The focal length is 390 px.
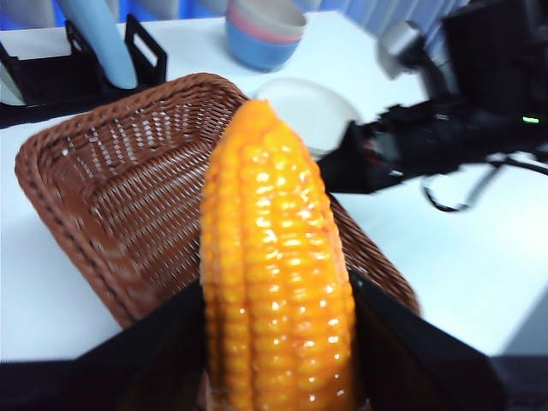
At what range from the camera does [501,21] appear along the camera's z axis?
244mm

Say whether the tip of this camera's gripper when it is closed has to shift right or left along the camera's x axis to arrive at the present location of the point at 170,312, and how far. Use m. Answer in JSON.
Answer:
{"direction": "left", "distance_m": 0.028}

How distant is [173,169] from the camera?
41.4 centimetres

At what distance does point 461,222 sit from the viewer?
0.647 m

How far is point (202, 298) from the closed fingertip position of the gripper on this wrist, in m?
0.032

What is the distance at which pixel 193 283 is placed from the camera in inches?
4.68

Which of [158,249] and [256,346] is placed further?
[158,249]

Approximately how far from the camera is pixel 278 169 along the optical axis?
0.102m

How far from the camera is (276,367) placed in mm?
92

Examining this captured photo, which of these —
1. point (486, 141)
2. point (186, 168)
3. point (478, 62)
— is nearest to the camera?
point (478, 62)

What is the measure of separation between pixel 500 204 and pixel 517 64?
53.5 cm

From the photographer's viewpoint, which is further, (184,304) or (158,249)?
(158,249)

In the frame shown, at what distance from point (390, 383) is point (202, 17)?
0.889 metres

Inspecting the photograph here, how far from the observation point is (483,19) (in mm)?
249

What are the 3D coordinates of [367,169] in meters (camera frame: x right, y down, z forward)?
(0.069, -0.029, 0.308)

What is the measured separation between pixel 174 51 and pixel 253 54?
143mm

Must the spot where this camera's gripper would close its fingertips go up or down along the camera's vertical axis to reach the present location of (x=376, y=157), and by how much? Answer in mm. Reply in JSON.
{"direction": "up", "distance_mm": 66}

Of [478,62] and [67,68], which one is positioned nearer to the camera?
[478,62]

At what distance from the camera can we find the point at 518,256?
2.090 feet

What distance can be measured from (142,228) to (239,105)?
0.157 meters

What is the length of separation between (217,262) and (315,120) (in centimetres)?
62.0

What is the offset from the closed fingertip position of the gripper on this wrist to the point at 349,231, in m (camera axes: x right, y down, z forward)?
(0.068, -0.002, 0.248)

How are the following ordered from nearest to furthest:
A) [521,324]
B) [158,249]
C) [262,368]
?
[262,368], [158,249], [521,324]

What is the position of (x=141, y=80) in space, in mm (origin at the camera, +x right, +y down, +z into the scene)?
(-210, -191, 591)

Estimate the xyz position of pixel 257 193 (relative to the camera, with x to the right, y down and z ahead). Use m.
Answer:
(-0.006, -0.003, 0.100)

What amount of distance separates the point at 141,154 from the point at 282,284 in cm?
33.2

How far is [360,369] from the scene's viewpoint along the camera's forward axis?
107 mm
